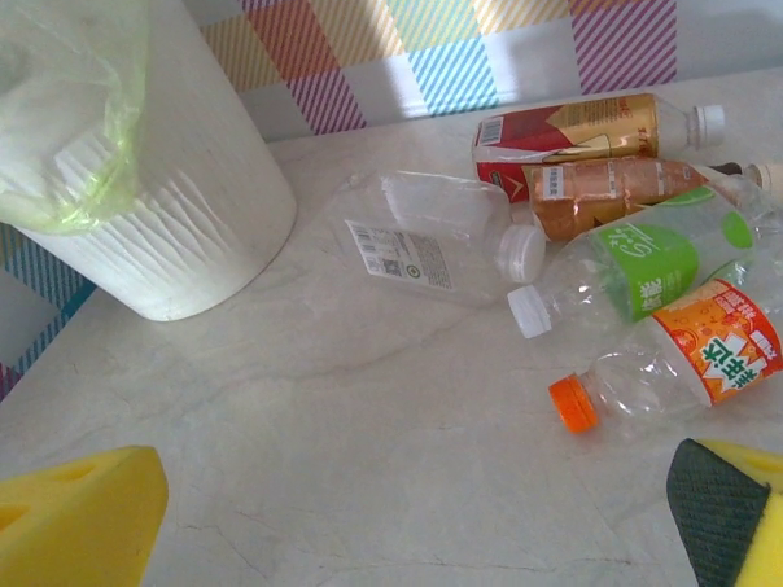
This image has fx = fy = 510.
can see the orange-capped bottle: Y
